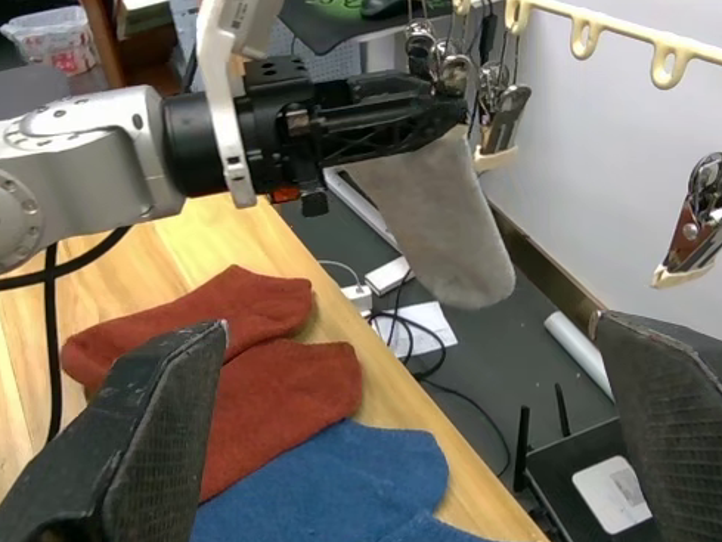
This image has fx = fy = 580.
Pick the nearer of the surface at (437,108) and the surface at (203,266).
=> the surface at (437,108)
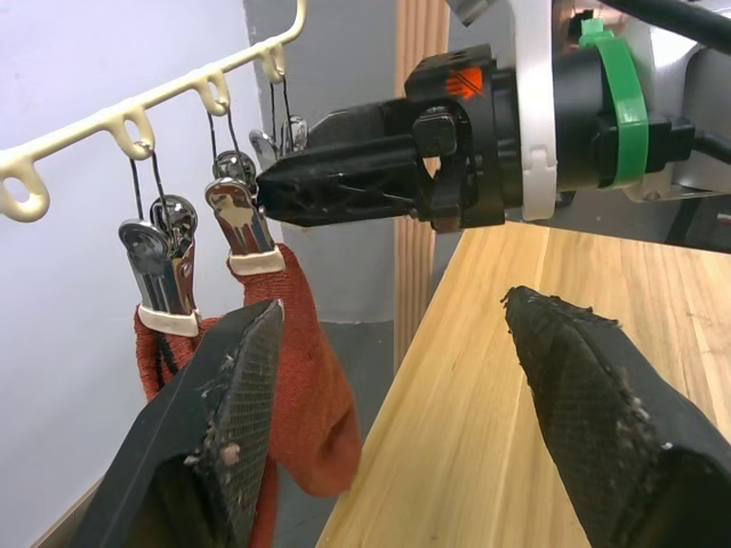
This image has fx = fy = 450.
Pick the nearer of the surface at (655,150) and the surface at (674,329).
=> the surface at (655,150)
